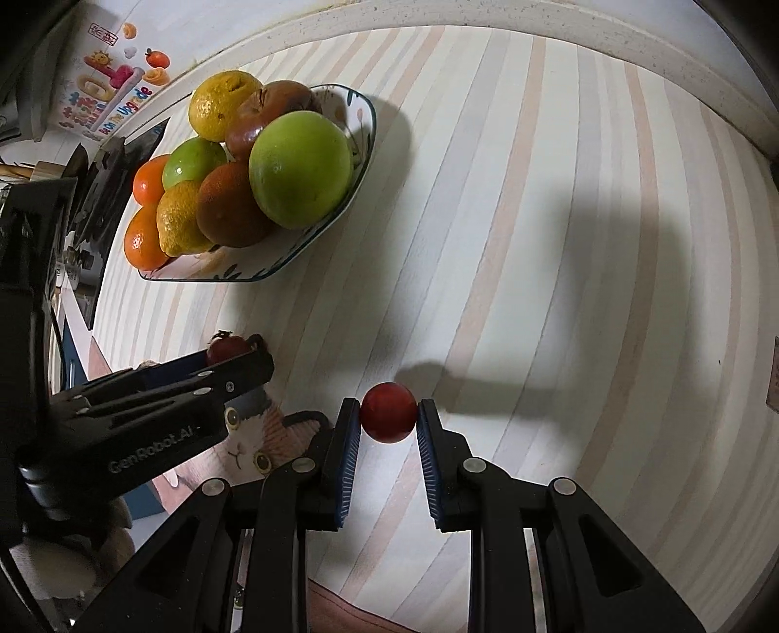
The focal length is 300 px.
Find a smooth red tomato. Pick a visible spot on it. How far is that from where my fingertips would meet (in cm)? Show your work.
Where the fingertips would meet: pixel (390, 414), depth ~ 12.9 cm
Smooth red tomato: pixel (388, 409), depth ~ 11.4 cm
Ahead = object depth - fingertip depth = 11.4 - 12.9 = -1.5 cm
Right of the fingertips ~ -0.1 cm
Down from the fingertips ~ -0.6 cm
Straight-line distance = sqrt(ahead**2 + right**2 + down**2) = sqrt((-1.5)**2 + (-0.1)**2 + (-0.6)**2) = 1.6 cm
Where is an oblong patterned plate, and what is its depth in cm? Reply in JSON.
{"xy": [344, 106], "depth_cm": 15.6}
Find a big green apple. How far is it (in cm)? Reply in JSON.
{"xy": [301, 157], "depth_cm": 11.0}
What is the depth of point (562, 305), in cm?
12.6
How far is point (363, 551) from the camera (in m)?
0.142
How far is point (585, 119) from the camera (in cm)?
12.5
